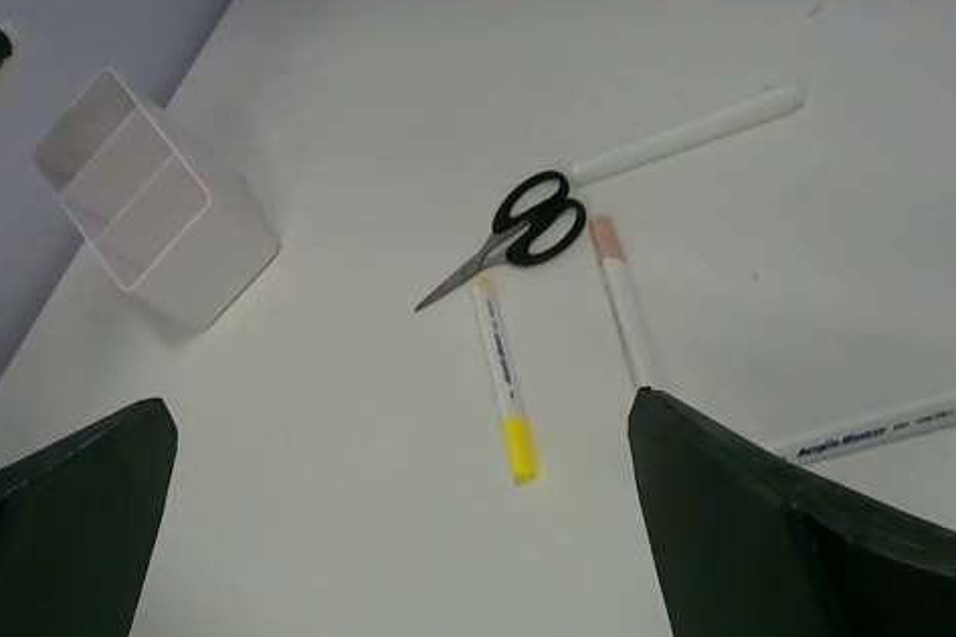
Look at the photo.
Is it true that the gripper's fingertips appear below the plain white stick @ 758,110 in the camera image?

Yep.

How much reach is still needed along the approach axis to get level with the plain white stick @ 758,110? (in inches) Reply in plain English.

To be level with the plain white stick @ 758,110, the gripper must still advance 9.6 inches.

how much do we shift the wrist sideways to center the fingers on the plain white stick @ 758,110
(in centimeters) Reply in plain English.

The horizontal offset in the image from the tool tip to the plain white stick @ 758,110 is 16.9 centimeters to the right.

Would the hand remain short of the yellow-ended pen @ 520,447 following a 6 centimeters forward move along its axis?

Yep.

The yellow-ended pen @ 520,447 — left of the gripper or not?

Nope.

